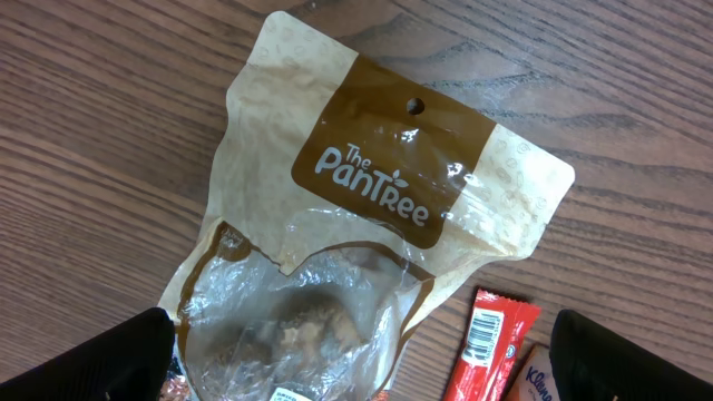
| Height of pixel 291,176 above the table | 0.026 m |
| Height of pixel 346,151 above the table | 0.022 m |
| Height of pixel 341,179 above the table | 0.027 m |
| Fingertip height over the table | 0.094 m |
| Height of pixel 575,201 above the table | 0.000 m |
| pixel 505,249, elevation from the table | 0.025 m |
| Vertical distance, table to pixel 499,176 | 0.018 m |
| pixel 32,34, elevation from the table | 0.000 m |
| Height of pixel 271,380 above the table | 0.033 m |
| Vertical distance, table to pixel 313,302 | 0.018 m |
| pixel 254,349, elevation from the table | 0.027 m |
